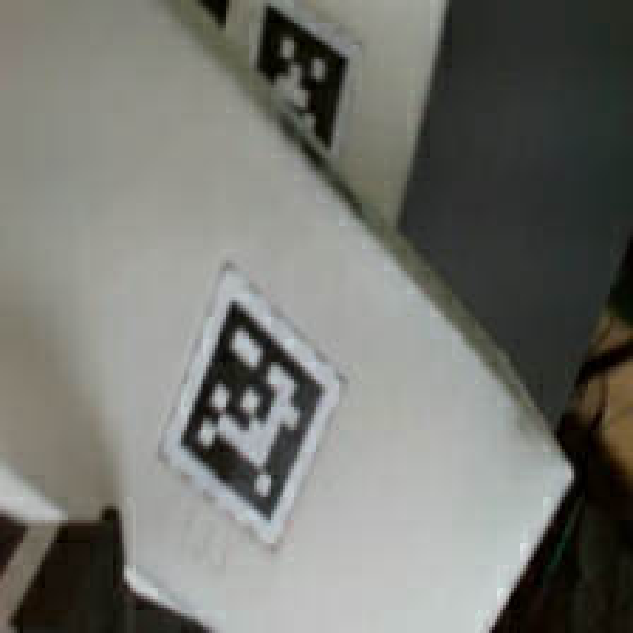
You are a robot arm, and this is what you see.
**Question:** What's the distance to the spot at (535, 433) from the camera position?
A: 4.2 cm
B: 1.9 cm
C: 9.1 cm
D: 19.9 cm
**Answer:** C

**Question:** 20 cm — is the spot at (450, 541) closer than that to the camera?
A: Yes
B: No
**Answer:** A

**Question:** does the spot at (529, 233) sit closer to the lens than the spot at (428, 589) does
A: No
B: Yes
**Answer:** A

**Question:** How far away from the viewer does the spot at (120, 284) sit?
A: 15.8 cm
B: 31.8 cm
C: 7.8 cm
**Answer:** C

**Question:** Quick sanity check: the spot at (269, 430) more than 3.5 cm out from the camera?
A: No
B: Yes
**Answer:** B

